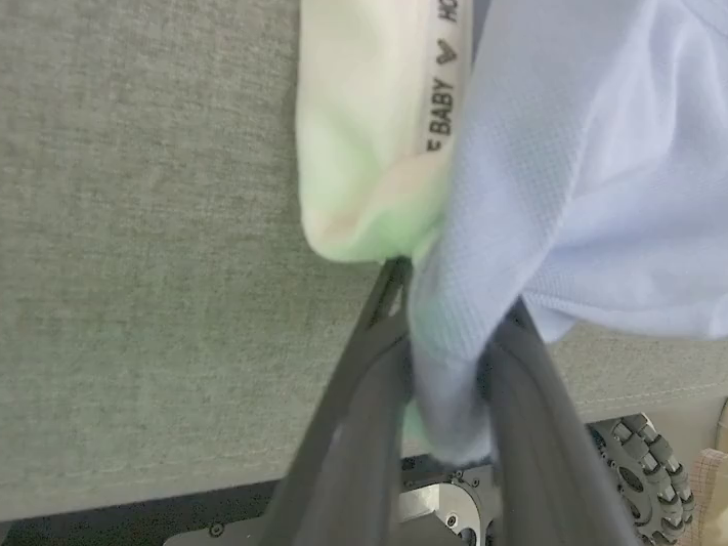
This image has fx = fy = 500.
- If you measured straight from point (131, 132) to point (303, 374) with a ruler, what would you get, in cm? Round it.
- I'd say 8 cm.
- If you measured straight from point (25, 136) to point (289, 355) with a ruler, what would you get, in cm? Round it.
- I'd say 8 cm.
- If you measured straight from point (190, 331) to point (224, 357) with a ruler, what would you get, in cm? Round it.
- I'd say 1 cm.
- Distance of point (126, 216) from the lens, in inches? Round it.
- Close to 5 in.
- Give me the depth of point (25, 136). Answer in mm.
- Estimated at 103 mm.
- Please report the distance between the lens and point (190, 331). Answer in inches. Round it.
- The depth is 5 in.
